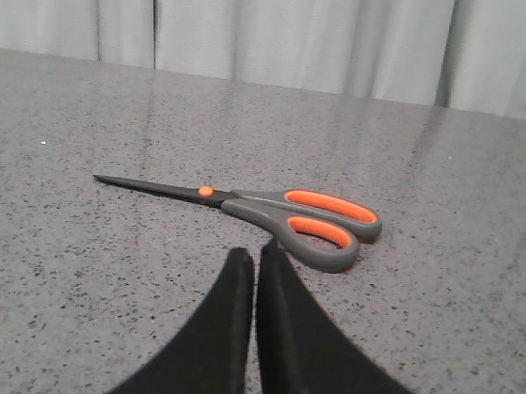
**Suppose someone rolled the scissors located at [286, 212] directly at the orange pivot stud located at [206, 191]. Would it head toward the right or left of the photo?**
left

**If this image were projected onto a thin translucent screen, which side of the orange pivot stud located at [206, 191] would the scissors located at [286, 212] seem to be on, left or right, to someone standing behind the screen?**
left

